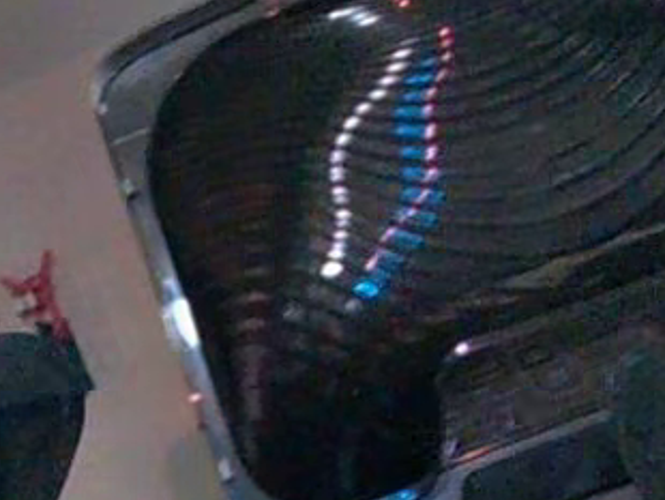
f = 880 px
**Estimate how far from the lens pixel (234, 460) is. [inches]**
21.5 inches.

**Estimate how far from the lens pixel (500, 342) is. [inches]**
21.4 inches.

**Estimate how far from the lens pixel (18, 398) is. [inches]**
3.2 inches.

**Estimate how far from the lens pixel (578, 93) is. [inches]**
22.6 inches.

